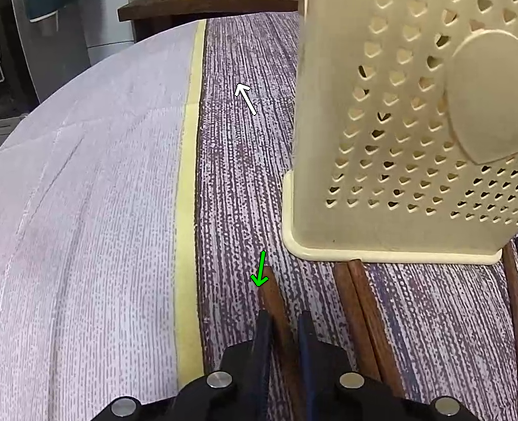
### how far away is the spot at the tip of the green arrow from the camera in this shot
13.7 cm

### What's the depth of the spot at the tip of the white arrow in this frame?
25.3 cm

